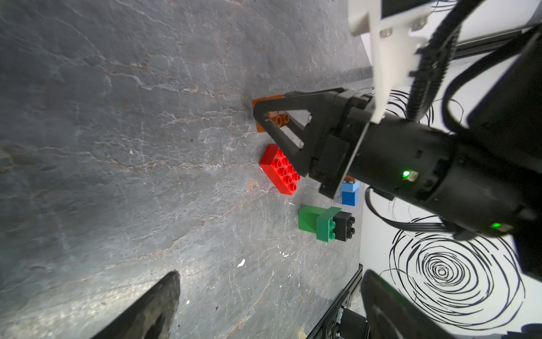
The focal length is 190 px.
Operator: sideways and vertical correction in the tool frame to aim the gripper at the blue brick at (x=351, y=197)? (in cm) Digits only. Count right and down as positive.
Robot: [+21.0, +18.6]
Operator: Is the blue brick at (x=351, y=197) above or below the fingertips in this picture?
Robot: above
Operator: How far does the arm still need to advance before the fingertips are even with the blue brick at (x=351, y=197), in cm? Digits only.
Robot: 34.3
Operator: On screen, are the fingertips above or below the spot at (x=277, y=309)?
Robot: above
